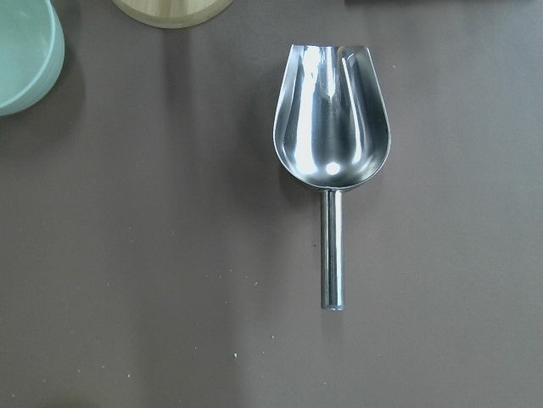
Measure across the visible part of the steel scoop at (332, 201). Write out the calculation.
True span ≈ 23.4 cm
Endpoints: (332, 47), (332, 309)
Apparent span = 309 − 47 = 262 px
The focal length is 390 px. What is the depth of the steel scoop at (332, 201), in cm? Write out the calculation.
Depth = focal length × true span / apparent span = 390 × 23.4 / 262 = 34.8 cm
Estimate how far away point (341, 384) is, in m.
0.350
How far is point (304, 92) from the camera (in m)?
0.348
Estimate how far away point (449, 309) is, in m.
0.353
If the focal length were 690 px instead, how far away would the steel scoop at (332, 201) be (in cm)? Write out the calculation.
Depth = focal length × true span / apparent span = 690 × 23.4 / 262 = 61.6 cm
